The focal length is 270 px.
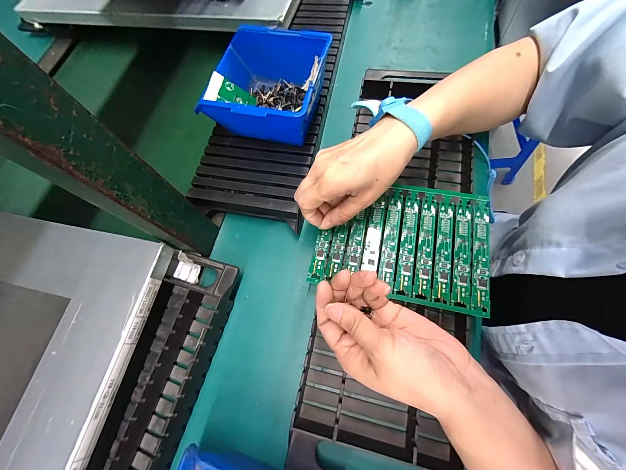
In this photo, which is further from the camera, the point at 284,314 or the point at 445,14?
the point at 445,14

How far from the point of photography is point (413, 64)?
1.281 feet

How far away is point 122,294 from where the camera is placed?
25.7 centimetres

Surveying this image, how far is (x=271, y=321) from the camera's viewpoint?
28.9 cm

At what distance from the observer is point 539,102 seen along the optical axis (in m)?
0.254

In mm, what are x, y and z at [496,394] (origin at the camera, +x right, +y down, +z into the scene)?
(124, 108, 181)

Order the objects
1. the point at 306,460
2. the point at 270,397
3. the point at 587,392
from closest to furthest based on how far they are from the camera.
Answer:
the point at 587,392
the point at 306,460
the point at 270,397

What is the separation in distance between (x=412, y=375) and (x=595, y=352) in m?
0.112

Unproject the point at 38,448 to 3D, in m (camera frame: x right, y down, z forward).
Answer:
(-0.225, 0.176, 0.219)

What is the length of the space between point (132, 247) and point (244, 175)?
0.139 m

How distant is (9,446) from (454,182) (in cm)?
49.3

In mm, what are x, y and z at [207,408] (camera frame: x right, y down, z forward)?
(-102, 169, 260)

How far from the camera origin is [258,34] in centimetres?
30.7

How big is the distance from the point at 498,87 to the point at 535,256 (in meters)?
0.160

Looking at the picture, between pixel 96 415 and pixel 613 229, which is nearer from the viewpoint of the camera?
pixel 613 229

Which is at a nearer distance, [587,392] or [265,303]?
[587,392]

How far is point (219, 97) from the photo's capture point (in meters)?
0.312

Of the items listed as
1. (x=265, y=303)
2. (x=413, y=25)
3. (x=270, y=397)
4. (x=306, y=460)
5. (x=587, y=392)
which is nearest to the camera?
(x=587, y=392)

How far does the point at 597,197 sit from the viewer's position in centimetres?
19.1

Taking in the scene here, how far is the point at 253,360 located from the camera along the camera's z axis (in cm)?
27.7

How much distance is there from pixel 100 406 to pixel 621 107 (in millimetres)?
488

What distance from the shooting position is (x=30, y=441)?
0.222 m

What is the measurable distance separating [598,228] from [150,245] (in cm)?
37.4
